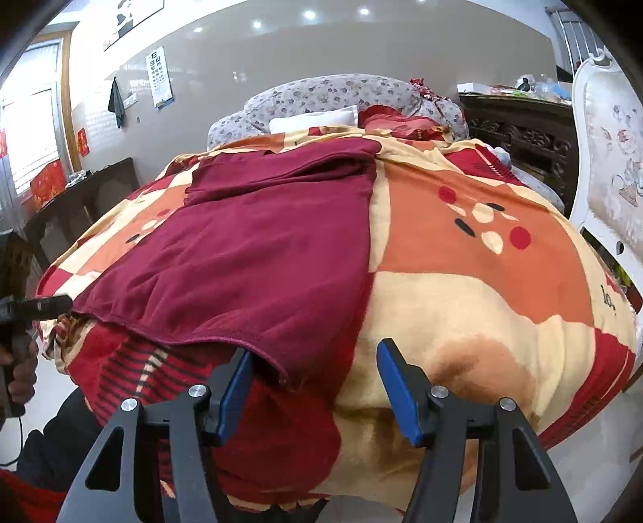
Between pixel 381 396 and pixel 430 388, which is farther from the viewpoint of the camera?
pixel 381 396

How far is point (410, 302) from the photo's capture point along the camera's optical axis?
0.151 metres

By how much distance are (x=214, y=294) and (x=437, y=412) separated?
0.158m

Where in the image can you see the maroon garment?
(257, 258)

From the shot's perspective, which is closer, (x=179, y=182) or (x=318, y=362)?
(x=318, y=362)

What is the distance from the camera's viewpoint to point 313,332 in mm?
128

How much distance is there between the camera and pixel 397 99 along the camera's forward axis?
0.891 metres

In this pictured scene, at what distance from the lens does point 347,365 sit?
12.9 centimetres

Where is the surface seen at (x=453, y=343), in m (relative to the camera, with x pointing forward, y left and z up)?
(0.122, -0.078, -0.038)

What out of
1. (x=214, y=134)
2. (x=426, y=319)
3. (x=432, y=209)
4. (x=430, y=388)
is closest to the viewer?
(x=430, y=388)

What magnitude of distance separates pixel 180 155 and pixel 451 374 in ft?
3.193

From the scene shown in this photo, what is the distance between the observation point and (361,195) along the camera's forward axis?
0.939 feet

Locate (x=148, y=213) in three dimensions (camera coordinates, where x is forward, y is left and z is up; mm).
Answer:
(439, 373, 141)

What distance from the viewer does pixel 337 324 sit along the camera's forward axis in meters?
0.137

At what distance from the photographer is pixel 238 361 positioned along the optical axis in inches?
3.70

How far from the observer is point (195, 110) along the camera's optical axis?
1.211 meters

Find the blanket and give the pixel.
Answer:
(482,290)

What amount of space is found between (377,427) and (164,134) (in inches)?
78.35

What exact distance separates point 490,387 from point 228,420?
0.130 meters
